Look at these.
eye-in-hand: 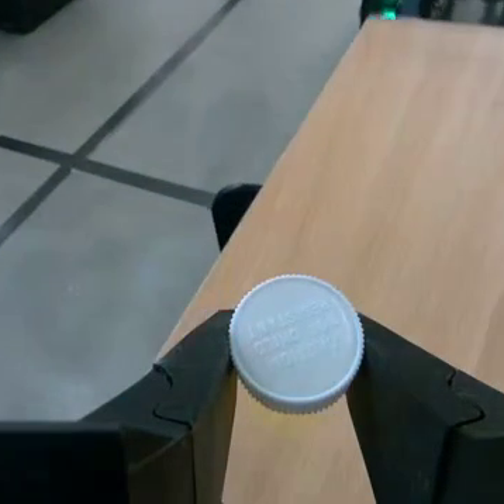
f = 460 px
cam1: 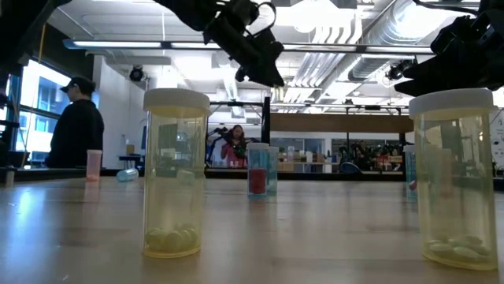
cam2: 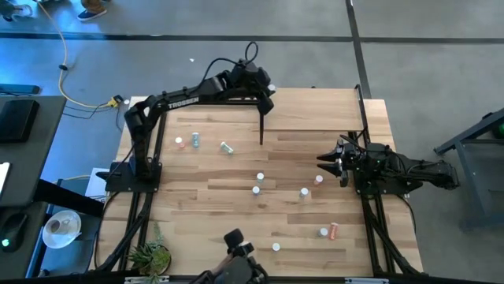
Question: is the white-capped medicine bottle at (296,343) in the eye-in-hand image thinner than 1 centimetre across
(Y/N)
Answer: N

